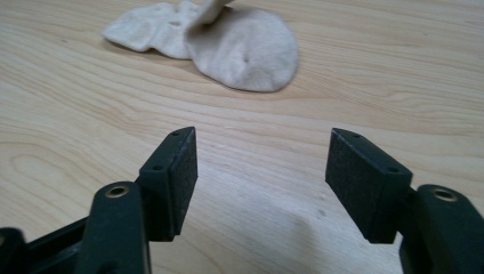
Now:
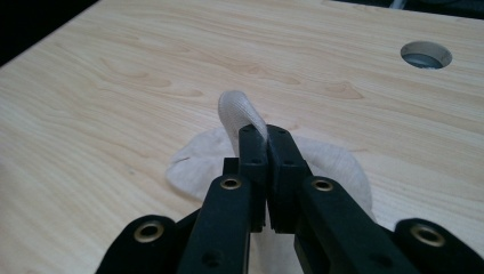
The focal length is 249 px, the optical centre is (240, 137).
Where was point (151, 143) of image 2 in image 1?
[88, 22]
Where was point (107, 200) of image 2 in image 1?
[33, 59]
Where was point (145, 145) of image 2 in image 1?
[81, 23]
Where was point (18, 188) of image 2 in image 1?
out of view
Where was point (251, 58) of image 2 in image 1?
out of view
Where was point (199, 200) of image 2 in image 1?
[134, 53]
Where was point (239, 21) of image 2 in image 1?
out of view
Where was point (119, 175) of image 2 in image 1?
[49, 42]
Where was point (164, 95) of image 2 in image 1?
out of view
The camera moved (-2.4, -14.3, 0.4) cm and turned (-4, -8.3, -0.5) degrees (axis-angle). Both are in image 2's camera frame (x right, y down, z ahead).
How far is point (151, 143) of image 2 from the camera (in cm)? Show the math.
Match in image 1: (88, 22)
Lens distortion: small
Corrected for the turn = (88, 22) rotated by (4, 8.3, 0.5) degrees = (131, 9)
Disparity in y = 9 - 143 = -134 px
Pixels from centre = 9 - 137 = -128 px
Depth = (focal length * move down - pixels from centre * move ahead) / disparity = (249 * (-14.3) - (-128) * 0.4) / (-134) = (-3560.7 - (-51.2)) / (-134) = -3509.5 / (-134) = 26.2 cm
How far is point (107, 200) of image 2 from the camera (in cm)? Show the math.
Match in image 1: (33, 59)
Lens distortion: small
Corrected for the turn = (33, 59) rotated by (4, 8.3, 0.5) degrees = (85, 47)
Disparity in y = 47 - 200 = -153 px
Pixels from centre = 47 - 137 = -90 px
Depth = (focal length * move down - pixels from centre * move ahead) / disparity = (249 * (-14.3) - (-90) * 0.4) / (-153) = (-3560.7 - (-36)) / (-153) = -3524.7 / (-153) = 23.0 cm
